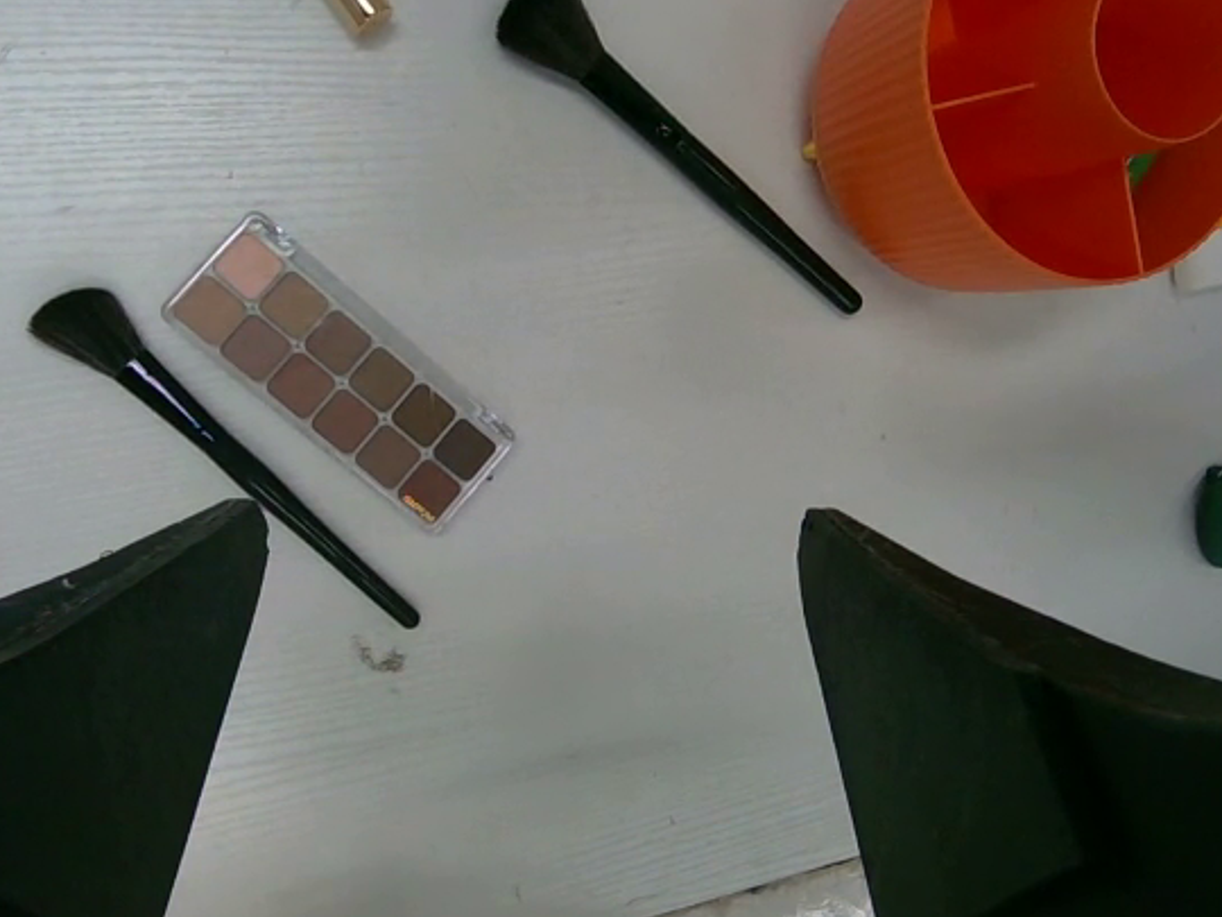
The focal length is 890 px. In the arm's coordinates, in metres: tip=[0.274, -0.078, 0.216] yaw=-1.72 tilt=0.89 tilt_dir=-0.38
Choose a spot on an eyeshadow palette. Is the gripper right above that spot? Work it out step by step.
Eyeshadow palette: pixel (263, 306)
Where the gripper would land: (403, 452)
Error right in the image ≈ -0.052 m
Error up in the image ≈ 0.054 m
Image right, in the arm's axes = (cos(yaw), sin(yaw)) = (cos(-1.72), sin(-1.72)) = (-0.149, -0.989)
Image up, in the arm's axes = (-sin(yaw), cos(yaw)) = (0.989, -0.149)
Move = error right × image right + error up × image up = -0.052 × (-0.149, -0.989) + 0.054 × (0.989, -0.149) = (0.061, 0.043) m
Target = tip + move = (0.274, -0.078) + (0.061, 0.043) = (0.335, -0.035) m
Distance to move = √(0.061² + 0.043²) = 0.075 m
Lined up (within 0.02 m)? 0.075 ≥ 0.02, so no
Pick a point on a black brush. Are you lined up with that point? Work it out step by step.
Black brush: pixel (546, 23)
Where the gripper would land: (403, 452)
Error right in the image ≈ 0.050 m
Error up in the image ≈ 0.161 m
Image right, in the arm's axes = (cos(yaw), sin(yaw)) = (cos(-1.72), sin(-1.72)) = (-0.149, -0.989)
Image up, in the arm's axes = (-sin(yaw), cos(yaw)) = (0.989, -0.149)
Move = error right × image right + error up × image up = 0.050 × (-0.149, -0.989) + 0.161 × (0.989, -0.149) = (0.152, -0.073) m
Target = tip + move = (0.274, -0.078) + (0.152, -0.073) = (0.426, -0.151) m
Distance to move = √(0.152² + (-0.073)²) = 0.169 m
Lined up (within 0.02 m)? 0.169 ≥ 0.02, so no
